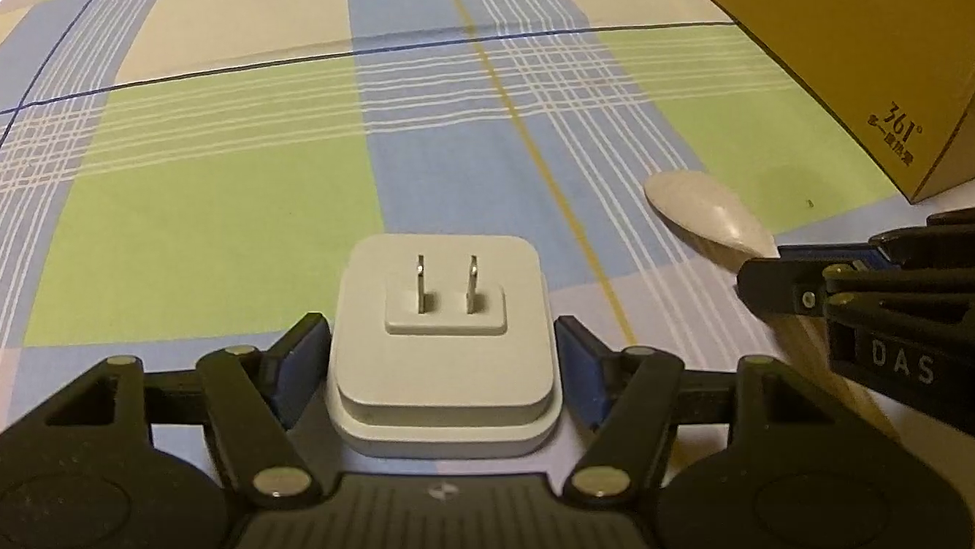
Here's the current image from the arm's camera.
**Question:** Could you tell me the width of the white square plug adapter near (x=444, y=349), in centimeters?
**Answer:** 5.5

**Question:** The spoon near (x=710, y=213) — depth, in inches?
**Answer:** 7.3

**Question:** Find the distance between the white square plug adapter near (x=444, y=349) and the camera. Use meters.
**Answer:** 0.128

